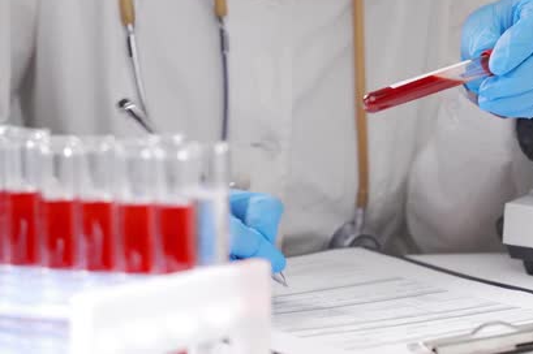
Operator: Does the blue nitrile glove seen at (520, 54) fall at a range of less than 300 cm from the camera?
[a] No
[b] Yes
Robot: b
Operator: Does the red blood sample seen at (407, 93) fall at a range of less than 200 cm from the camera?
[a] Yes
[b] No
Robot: a
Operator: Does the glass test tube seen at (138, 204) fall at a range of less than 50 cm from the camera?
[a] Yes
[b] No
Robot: b
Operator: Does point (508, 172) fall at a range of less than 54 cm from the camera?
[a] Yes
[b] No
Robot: b
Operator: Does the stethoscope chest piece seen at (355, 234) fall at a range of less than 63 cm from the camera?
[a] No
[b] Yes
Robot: a
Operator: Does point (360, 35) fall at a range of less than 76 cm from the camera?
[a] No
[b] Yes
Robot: a
